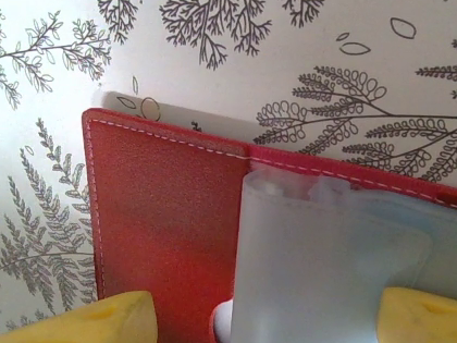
Ignoring left-right and up-down, how far ahead of the fingers along the gripper's axis is the red card holder located at [165, 182]? Round it.
0.03 m
Relative to my fingertips, how far to the side is the red card holder located at [165, 182]? Round it.
Left by 0.03 m
To point directly at the red card holder located at [165, 182], which way does the arm need to shift in the wrist camera view, upward or downward?
Up
